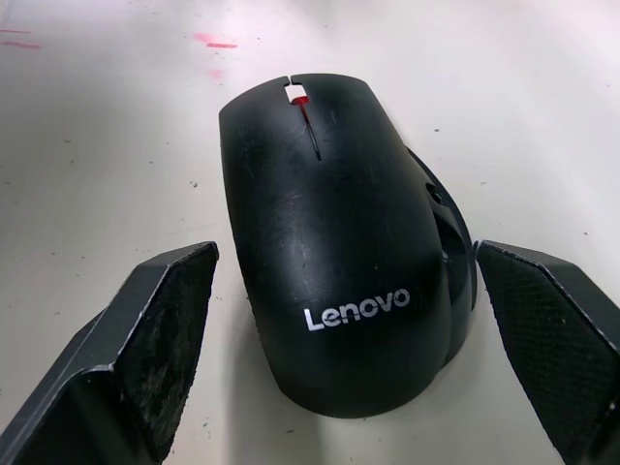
Measured in 3D, the distance from the mouse cover at pixel 334,252 to the point at 294,371 is 1.3 inches.
A string stretched from the point at 435,237 to the point at 575,312 would measure 1.8 inches.
Measured point to point, the point at 352,206 and the point at 439,310 are 1.4 inches apart.
From the viewpoint of this photo, the mouse cover at pixel 334,252 is 3.8 inches away.
The image puts the point at 435,237 at a depth of 4.2 inches.
